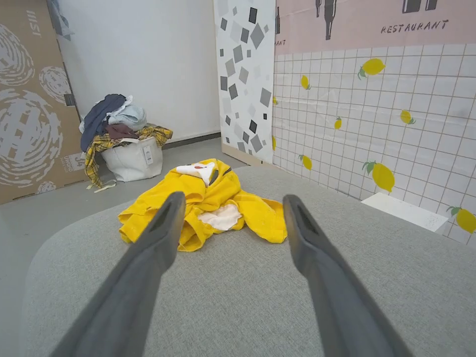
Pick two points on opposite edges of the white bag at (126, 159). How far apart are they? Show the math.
Physical span ~ 31.7 cm
Edge pixels: (106, 163), (161, 154)
Apparent span = sqrt((161 - 106)**2 + (163 - 154)**2) = 56 px
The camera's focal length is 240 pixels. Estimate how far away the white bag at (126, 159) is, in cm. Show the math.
Depth = focal length * physical span / apparent span = 240 * 31.7 / 56 = 135.9 cm
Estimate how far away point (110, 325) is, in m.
0.055
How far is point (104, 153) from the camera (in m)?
1.368
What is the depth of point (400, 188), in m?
0.796
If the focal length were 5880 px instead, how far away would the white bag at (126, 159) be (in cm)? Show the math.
Depth = focal length * physical span / apparent span = 5880 * 31.7 / 56 = 3328.5 cm
